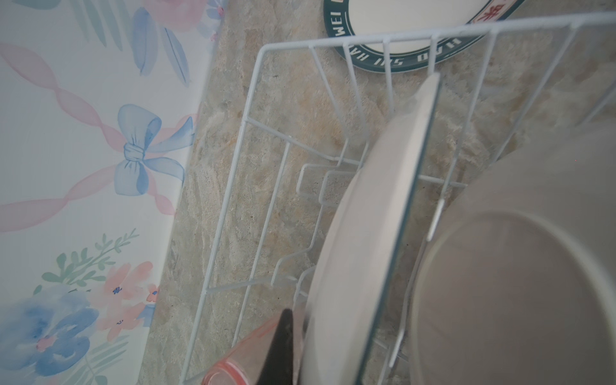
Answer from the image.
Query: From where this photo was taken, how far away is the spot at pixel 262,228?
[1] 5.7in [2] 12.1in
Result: [2] 12.1in
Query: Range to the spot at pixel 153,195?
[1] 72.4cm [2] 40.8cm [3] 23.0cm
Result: [2] 40.8cm
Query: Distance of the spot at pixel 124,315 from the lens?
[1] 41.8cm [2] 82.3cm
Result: [1] 41.8cm
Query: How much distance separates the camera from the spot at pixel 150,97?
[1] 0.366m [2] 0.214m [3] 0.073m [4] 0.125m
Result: [1] 0.366m
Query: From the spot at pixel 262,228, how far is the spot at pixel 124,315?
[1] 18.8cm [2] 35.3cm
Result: [2] 35.3cm
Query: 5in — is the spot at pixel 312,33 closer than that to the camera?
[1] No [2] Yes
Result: [1] No
